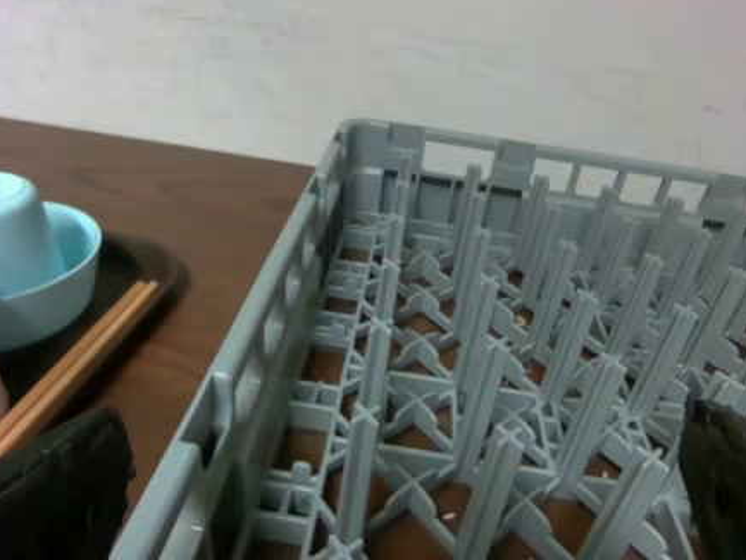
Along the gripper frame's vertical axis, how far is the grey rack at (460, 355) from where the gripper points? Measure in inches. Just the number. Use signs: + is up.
-5
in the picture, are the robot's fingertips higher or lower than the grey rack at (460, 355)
Lower.
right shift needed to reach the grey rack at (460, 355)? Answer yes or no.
Yes.
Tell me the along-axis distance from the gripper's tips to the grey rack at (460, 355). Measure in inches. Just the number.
8
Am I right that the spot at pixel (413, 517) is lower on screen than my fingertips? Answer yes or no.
Yes.
